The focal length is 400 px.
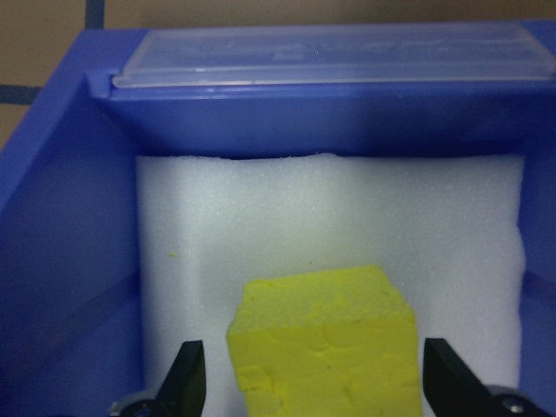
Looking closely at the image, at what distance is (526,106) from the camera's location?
147 millimetres

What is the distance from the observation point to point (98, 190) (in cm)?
14.8

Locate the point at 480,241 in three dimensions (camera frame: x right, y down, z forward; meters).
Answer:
(0.087, 0.014, 0.176)

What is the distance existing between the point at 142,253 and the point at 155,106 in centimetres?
6.9

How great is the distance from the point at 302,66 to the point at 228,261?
3.51 inches

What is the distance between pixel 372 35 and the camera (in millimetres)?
154

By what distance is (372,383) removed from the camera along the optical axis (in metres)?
0.12

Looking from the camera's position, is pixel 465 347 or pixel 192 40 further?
pixel 465 347

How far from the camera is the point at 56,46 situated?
20.7 centimetres

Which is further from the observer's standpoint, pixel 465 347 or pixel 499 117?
pixel 465 347

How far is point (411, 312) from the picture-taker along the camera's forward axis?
0.405 feet

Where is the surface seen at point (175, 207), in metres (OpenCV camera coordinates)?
(-0.047, -0.001, 0.179)

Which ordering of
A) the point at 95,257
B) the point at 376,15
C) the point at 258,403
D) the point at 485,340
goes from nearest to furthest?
the point at 258,403 → the point at 95,257 → the point at 485,340 → the point at 376,15

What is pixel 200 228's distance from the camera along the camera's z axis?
180mm

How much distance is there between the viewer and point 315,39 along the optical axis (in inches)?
6.00

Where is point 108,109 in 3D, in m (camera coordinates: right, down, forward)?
(-0.063, -0.036, 0.147)

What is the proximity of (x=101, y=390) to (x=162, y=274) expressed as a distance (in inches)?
2.02

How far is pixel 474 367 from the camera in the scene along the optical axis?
18.2cm

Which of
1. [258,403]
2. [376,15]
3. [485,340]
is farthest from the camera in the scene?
[376,15]

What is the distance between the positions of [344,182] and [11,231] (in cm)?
12.3

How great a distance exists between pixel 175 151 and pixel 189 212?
2.8cm

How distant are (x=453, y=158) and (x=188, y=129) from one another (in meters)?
0.11
